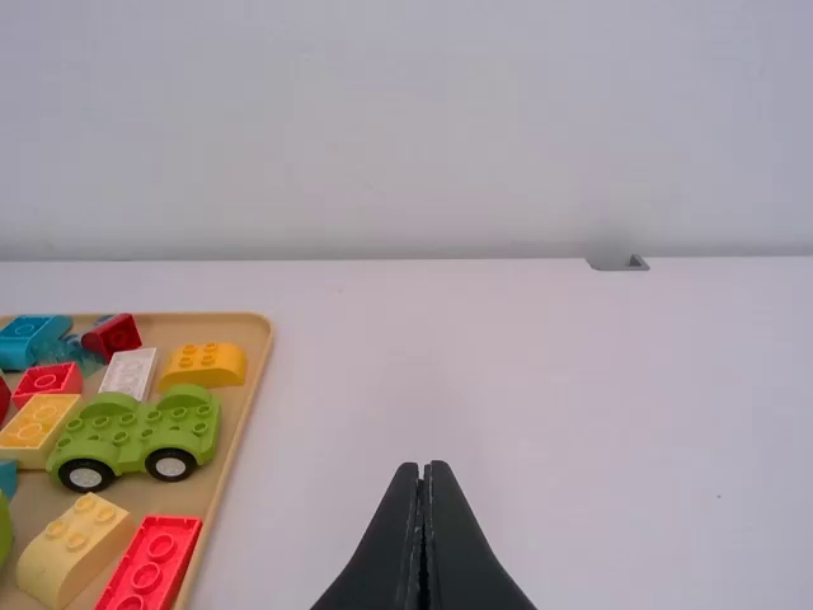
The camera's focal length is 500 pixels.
If a ripple spread out evenly in all directions from the camera, which object would it pass first, the pale yellow block at (75,553) or the arched yellow block at (206,366)?
1) the arched yellow block
2) the pale yellow block
2) the pale yellow block

After spinning the image a half circle, would the arched yellow block at (206,366) lie right or left of centre?
1) left
2) right
2) right

If the pale yellow block at (75,553) must leave the photo by the nearest side, which way does it travel, left or right?
1) left
2) right
1) left

Would it be wrong to deny that the pale yellow block at (75,553) is to the left of the arched yellow block at (206,366), from the camera's perspective?
1) no
2) yes
2) yes

Treating the picture as a map oriented with north at the top, which is further south: the pale yellow block at (75,553) or the arched yellow block at (206,366)?
1) the arched yellow block
2) the pale yellow block
2) the pale yellow block

Using the usual image convention with the origin at the top-left corner, which has a greater row index: the arched yellow block at (206,366) or the pale yellow block at (75,553)?
1) the arched yellow block
2) the pale yellow block
2) the pale yellow block

